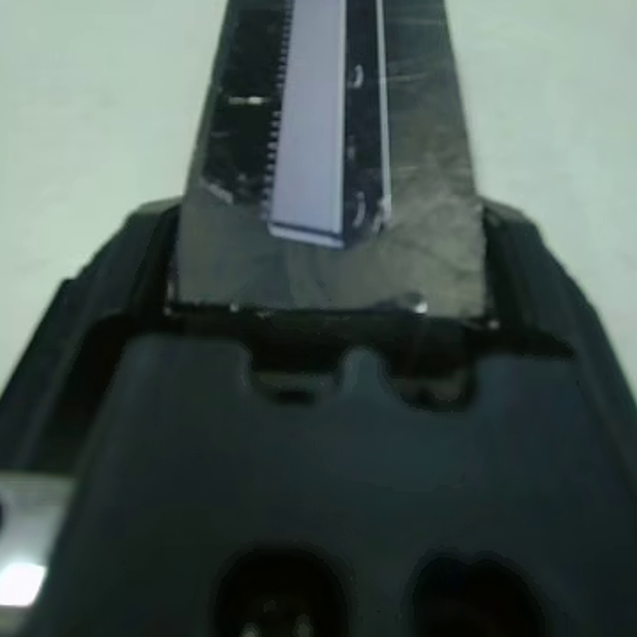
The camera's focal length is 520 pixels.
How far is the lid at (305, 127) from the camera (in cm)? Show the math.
Actual span ≈ 4.9 cm
Opposite edges: (202, 123), (465, 134)
Apparent span = √((465 − 202)² + (134 − 123)²) = 263 px
Distance from the camera = focal length × actual span ÷ apparent span = 520 × 4.9 ÷ 263 = 9.7 cm
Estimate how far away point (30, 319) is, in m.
0.11
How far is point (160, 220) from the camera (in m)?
0.09
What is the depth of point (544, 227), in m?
0.12
